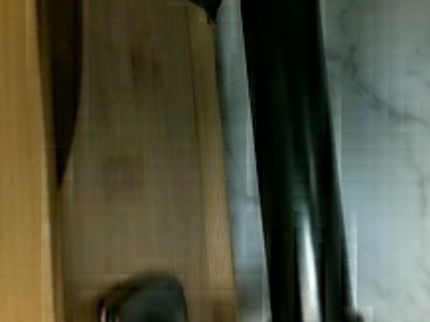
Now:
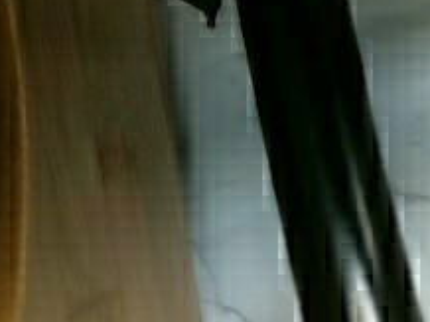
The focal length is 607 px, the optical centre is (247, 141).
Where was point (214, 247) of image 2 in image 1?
[239, 149]
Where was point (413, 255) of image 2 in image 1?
[401, 165]
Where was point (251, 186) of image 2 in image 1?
hidden
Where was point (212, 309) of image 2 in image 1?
[234, 198]
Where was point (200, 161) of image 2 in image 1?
[233, 78]
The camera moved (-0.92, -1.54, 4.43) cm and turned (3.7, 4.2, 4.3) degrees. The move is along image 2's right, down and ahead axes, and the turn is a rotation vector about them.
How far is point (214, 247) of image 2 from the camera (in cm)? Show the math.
In image 1: (239, 149)
Lens distortion: small
Without the rotation = (239, 149) rotated by (-3.7, -4.2, -4.3) degrees = (196, 191)
Disparity in y = 191 - 247 = -56 px
Pixels from centre = 191 - 141 = 50 px
Depth = (focal length · move down - pixels from centre · move ahead) / disparity = (607 · (-1.54) - 50 · 4.43) / (-56) = (-934.78 - 221.5) / (-56) = -1156.28 / (-56) = 20.6 cm
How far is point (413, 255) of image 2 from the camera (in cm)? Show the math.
In image 1: (401, 165)
Lens distortion: small
Without the rotation = (401, 165) rotated by (-3.7, -4.2, -4.3) degrees = (358, 194)
Disparity in y = 194 - 255 = -61 px
Pixels from centre = 194 - 141 = 53 px
Depth = (focal length · move down - pixels from centre · move ahead) / disparity = (607 · (-1.54) - 53 · 4.43) / (-61) = (-934.78 - 234.79) / (-61) = -1169.57 / (-61) = 19.2 cm
